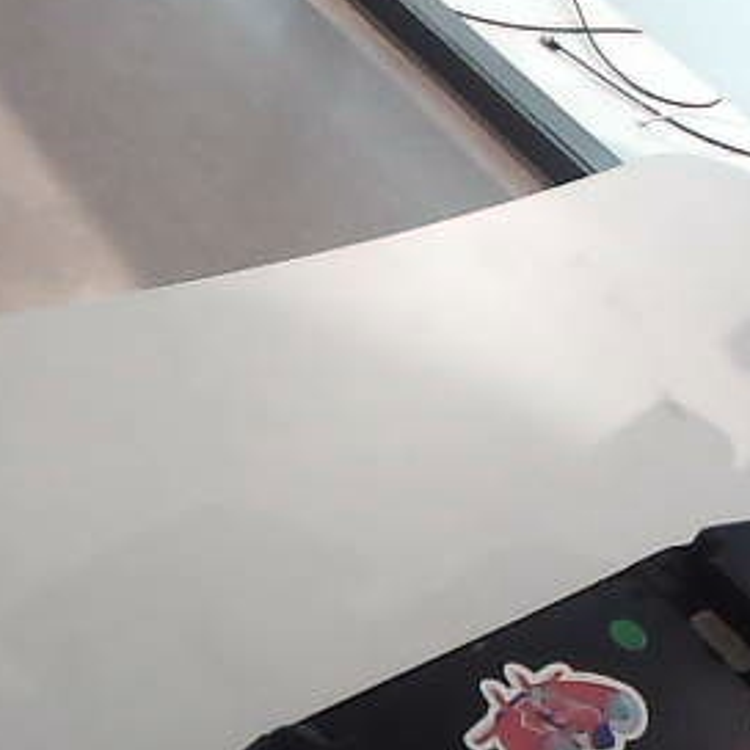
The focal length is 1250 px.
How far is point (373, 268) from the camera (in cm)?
48.0
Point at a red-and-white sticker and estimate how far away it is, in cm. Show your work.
Position in the image: (555, 718)
Endpoints: (487, 701), (625, 748)
Apparent size = √((625 - 487)² + (748 - 701)²) = 146 px
Actual size ≈ 3.8 cm
Distance from the camera = focal length · actual size / apparent size = 1250 · 3.8 / 146 = 32.5 cm
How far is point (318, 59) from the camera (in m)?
1.944
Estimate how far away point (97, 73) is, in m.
1.774
